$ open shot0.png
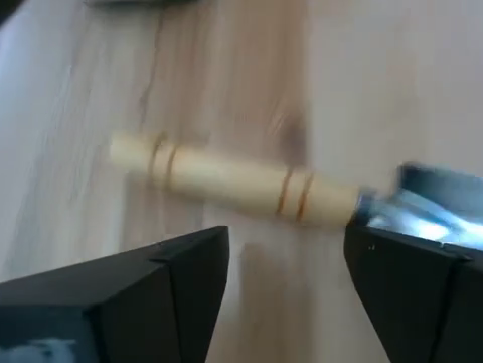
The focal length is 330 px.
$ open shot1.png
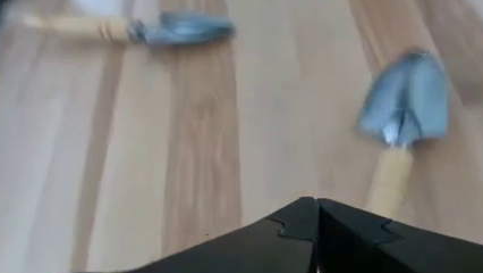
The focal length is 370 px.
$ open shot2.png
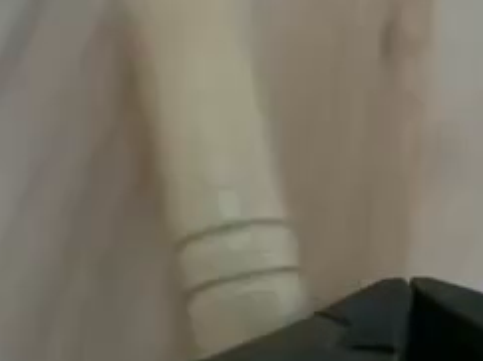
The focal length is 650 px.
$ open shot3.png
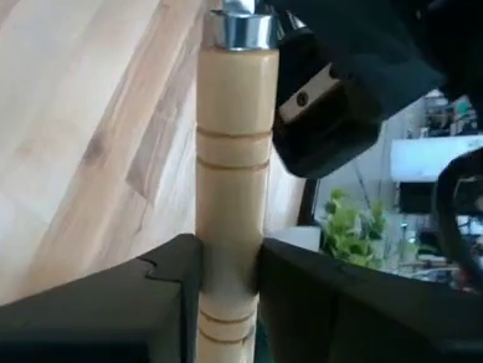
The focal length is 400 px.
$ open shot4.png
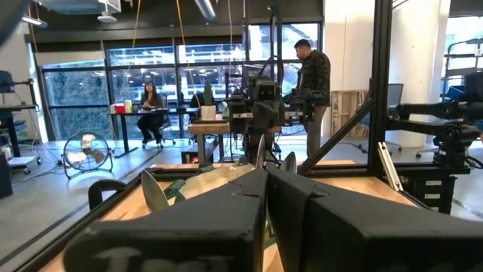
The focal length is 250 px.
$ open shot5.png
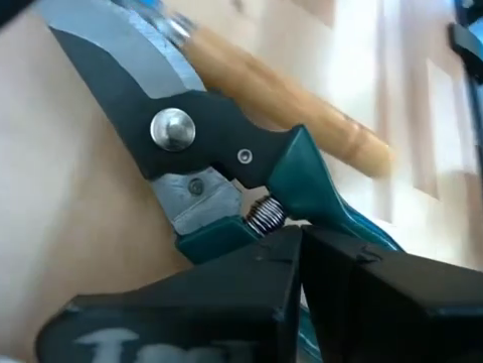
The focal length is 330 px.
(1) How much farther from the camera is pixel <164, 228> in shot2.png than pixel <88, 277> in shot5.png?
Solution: 21 millimetres
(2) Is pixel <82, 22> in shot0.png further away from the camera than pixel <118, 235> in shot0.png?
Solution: yes
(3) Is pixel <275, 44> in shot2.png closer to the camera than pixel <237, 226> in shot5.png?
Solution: no
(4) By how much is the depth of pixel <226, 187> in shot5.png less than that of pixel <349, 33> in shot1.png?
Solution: 157 millimetres
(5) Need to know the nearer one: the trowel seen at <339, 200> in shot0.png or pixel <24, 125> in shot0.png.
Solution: the trowel seen at <339, 200> in shot0.png
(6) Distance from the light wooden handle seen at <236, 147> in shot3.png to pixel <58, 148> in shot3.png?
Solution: 199 millimetres
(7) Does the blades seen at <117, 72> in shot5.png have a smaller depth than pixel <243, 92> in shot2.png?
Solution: yes
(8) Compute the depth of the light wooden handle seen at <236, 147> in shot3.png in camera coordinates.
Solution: 85 millimetres
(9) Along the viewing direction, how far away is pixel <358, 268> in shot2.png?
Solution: 111 millimetres
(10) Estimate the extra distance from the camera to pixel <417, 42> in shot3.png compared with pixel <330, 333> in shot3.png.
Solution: 70 millimetres
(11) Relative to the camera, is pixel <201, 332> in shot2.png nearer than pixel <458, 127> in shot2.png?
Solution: yes
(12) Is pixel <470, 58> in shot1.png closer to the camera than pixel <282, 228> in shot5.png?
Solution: no
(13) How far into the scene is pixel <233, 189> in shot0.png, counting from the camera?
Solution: 121 millimetres
